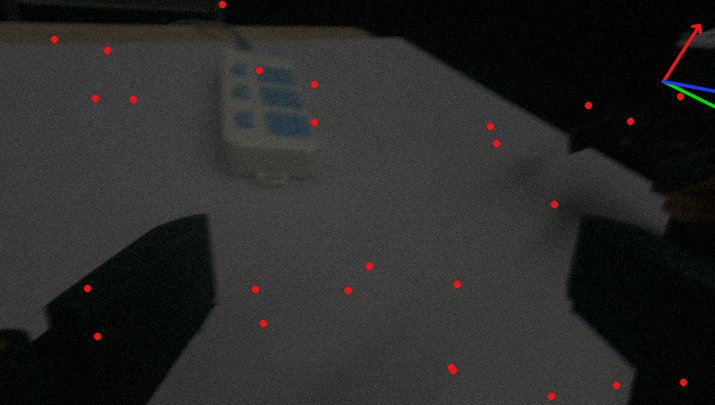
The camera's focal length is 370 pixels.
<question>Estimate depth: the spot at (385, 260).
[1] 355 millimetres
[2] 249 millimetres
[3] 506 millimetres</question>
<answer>[2]</answer>
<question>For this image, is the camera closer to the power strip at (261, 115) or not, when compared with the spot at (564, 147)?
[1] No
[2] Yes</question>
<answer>[2]</answer>
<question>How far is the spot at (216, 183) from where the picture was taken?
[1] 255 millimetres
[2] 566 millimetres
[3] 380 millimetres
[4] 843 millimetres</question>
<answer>[1]</answer>
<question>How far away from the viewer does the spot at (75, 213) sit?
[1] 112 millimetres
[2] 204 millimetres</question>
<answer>[2]</answer>
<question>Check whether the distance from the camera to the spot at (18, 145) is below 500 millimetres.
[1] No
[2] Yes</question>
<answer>[2]</answer>
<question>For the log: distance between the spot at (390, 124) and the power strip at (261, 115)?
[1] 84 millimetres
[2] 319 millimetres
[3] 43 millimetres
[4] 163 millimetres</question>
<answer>[4]</answer>
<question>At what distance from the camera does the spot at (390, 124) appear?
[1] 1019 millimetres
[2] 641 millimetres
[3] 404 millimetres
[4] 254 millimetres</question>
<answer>[3]</answer>
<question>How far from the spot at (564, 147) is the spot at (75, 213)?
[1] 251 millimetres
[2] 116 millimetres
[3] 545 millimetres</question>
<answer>[3]</answer>
